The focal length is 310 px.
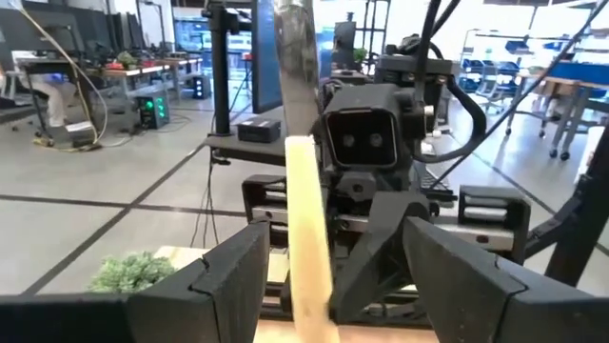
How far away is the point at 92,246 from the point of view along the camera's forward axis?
200.2 centimetres

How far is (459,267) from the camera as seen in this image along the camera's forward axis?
0.073m

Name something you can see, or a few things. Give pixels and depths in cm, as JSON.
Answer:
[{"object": "steel blade", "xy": [296, 66], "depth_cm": 14.0}, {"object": "handle", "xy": [309, 237], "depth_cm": 12.1}]

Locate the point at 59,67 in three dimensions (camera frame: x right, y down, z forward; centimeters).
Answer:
(-282.9, -122.0, 347.8)

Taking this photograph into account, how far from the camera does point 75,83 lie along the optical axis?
11.917ft

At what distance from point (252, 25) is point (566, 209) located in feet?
2.365

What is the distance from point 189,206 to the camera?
2.486 meters

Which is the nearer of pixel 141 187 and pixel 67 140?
pixel 141 187

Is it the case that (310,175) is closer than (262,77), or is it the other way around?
(310,175)

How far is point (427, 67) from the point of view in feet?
0.739

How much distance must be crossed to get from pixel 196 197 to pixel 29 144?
262.8 cm

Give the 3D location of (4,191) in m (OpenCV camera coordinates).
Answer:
(-2.564, 0.143, 2.584)

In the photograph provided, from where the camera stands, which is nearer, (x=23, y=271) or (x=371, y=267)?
(x=371, y=267)

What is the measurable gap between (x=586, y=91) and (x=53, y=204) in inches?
220.25

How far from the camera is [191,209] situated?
2.458 m

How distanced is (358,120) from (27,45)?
4.634 metres

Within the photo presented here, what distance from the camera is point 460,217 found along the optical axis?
0.591ft

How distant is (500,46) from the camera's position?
4482 mm
